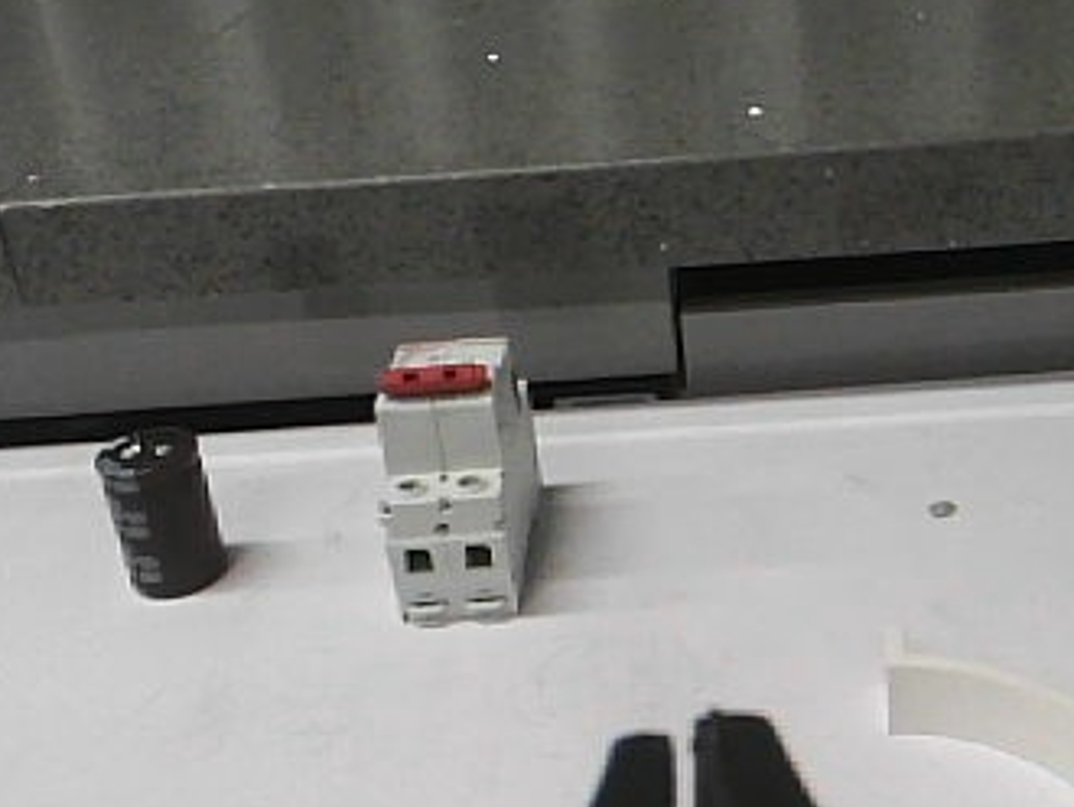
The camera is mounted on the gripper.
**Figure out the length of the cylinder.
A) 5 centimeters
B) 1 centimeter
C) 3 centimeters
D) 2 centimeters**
A

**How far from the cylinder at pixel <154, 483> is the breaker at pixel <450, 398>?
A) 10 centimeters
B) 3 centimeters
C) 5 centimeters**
A

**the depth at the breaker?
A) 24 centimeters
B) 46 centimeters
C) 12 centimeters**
B

